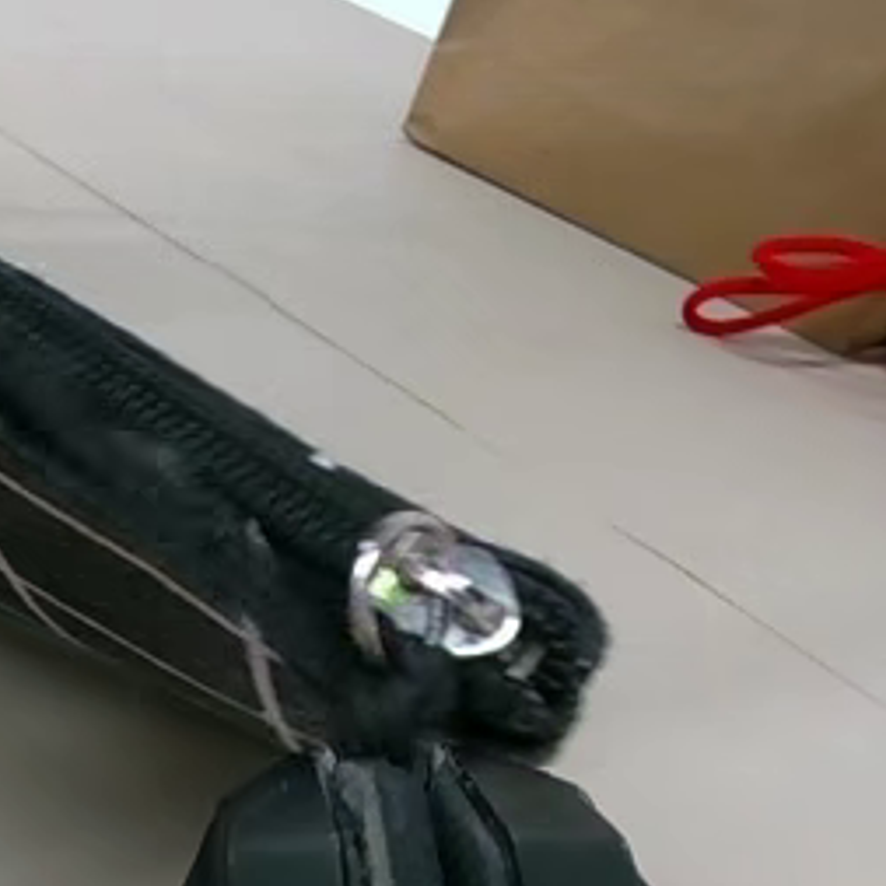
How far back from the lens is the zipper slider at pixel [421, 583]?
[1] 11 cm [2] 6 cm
1
